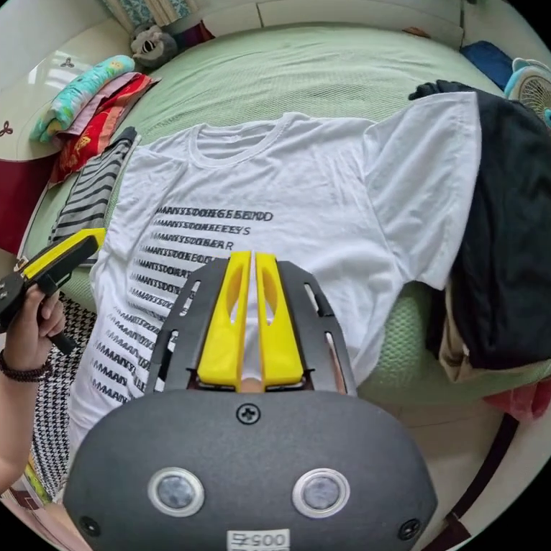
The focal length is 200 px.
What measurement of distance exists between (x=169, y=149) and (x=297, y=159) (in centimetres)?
27.7

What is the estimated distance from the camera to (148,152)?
0.323 metres

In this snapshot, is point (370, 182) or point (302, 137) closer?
point (370, 182)

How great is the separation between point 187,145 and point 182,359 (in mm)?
414

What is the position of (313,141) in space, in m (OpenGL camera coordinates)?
(0.064, 0.204, -0.266)

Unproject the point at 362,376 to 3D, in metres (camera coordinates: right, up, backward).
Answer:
(0.097, -0.112, -0.199)

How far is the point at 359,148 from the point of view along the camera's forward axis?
24.8 centimetres

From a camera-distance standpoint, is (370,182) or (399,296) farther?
(370,182)

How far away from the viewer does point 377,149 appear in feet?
0.789

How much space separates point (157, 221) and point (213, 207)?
10.9 cm

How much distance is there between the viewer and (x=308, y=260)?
0.748 ft

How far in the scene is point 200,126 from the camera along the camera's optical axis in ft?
1.060

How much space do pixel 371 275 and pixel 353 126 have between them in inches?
9.08

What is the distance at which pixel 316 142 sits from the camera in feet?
0.870

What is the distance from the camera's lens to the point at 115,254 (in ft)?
1.000

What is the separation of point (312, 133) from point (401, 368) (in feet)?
1.118

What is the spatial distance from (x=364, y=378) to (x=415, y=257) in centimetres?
14.0

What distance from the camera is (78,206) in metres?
0.326

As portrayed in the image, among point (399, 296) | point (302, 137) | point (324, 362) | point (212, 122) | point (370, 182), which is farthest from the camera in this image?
point (212, 122)

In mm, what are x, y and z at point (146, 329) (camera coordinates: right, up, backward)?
(-180, -79, -243)

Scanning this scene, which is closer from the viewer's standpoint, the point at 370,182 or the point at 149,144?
the point at 370,182

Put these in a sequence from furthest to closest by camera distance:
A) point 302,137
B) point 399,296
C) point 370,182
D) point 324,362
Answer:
1. point 302,137
2. point 370,182
3. point 399,296
4. point 324,362

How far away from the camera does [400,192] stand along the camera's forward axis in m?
0.192
